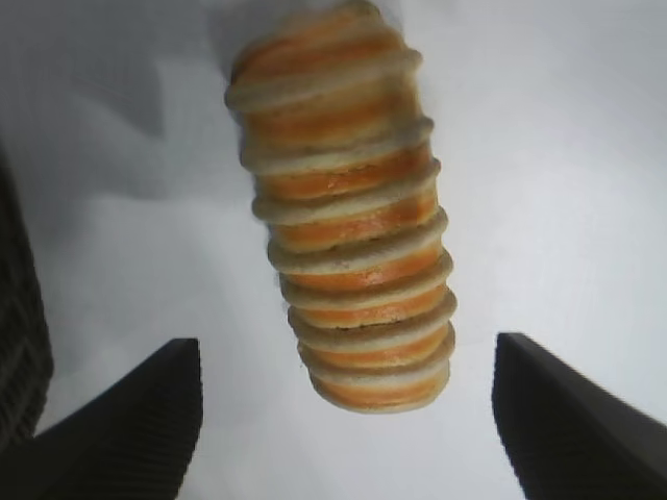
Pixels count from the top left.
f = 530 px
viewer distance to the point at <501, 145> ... 0.18 metres.
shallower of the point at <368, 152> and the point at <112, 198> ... The point at <368, 152>.
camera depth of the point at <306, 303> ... 0.16 metres.
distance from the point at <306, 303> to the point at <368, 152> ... 0.05 metres.
